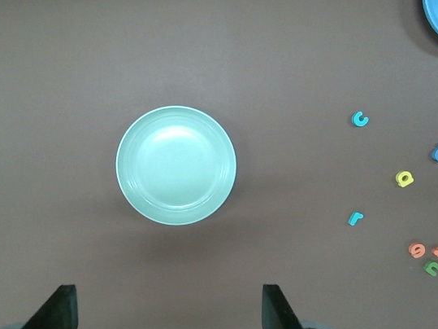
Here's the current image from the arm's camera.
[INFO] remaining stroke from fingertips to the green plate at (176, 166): 375 mm
